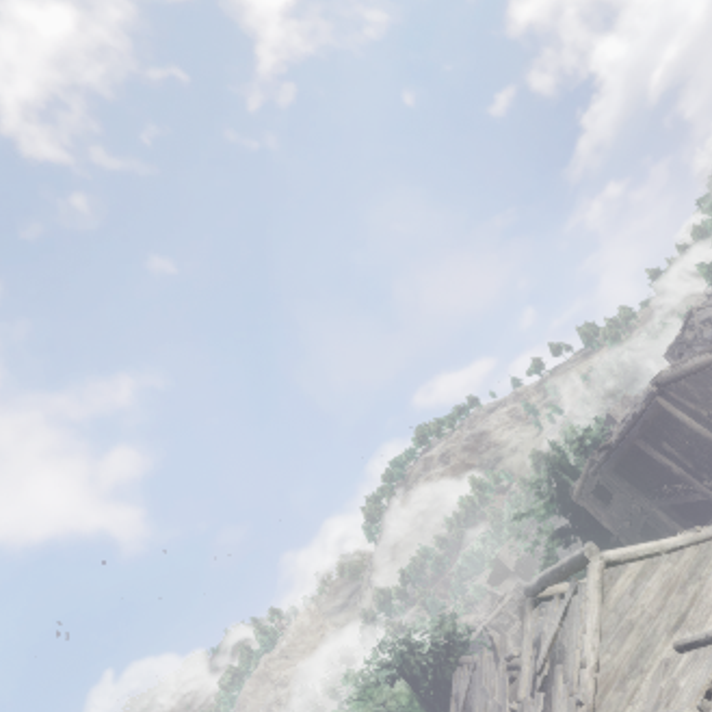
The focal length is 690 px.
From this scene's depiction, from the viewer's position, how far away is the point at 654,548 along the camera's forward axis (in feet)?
57.4

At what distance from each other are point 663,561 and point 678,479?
60.7 ft

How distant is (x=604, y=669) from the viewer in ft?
52.5

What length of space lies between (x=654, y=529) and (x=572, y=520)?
5.98 metres

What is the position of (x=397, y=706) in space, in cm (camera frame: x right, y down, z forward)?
(231, 1630, 3448)

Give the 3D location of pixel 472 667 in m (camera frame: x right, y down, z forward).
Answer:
(4.55, 11.28, 26.36)

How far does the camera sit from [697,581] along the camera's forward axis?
1735cm

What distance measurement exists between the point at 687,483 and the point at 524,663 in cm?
1643

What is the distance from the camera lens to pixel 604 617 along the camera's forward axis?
1659cm

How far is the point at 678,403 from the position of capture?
33.5m

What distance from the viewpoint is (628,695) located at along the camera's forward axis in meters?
15.8

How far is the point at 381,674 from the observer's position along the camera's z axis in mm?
35527

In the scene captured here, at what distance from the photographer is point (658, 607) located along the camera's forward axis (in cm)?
1689

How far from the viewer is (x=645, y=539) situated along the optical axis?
33085mm

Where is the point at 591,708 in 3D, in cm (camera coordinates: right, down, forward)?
(529, 762, 1546)
